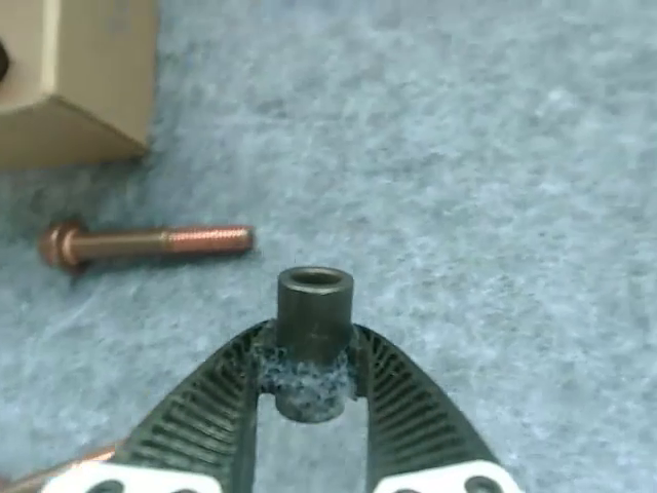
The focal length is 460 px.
- Determine whether point (583, 308) is positioned at a distance of less than 0.21 m from the camera.
Options: No | Yes
- Yes
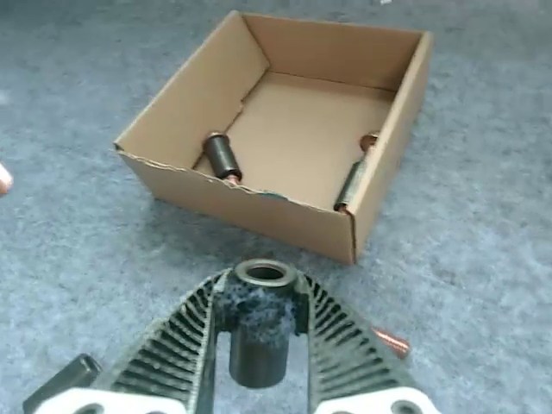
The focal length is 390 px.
- Determine whether the cardboard box at (199, 96) is positioned at a distance of less than 0.2 m from the camera.
Options: Yes | No
- No
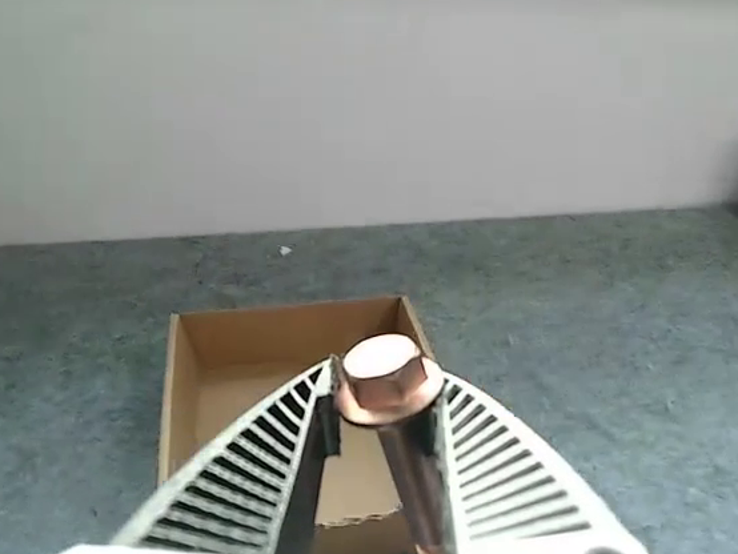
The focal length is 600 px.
- Determine whether point (666, 109) is positioned at a distance of less than 1 m from the camera.
Options: Yes | No
- Yes
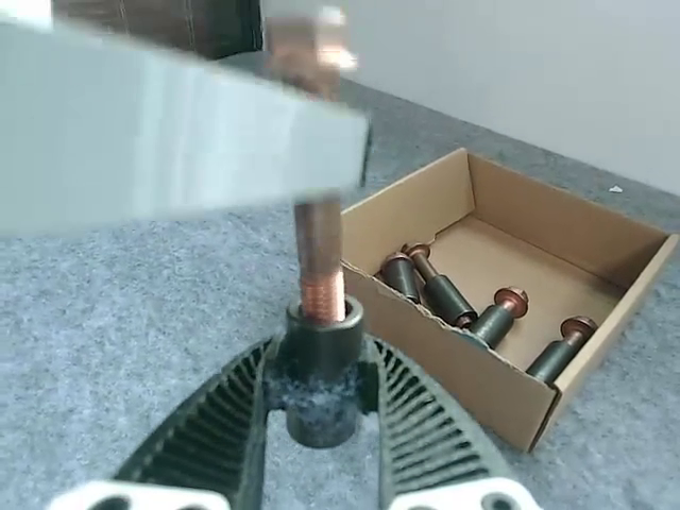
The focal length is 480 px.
- Determine whether the dark sleeve at (319, 409) is positioned at a distance of less than 0.05 m from the camera.
Options: No | Yes
- No
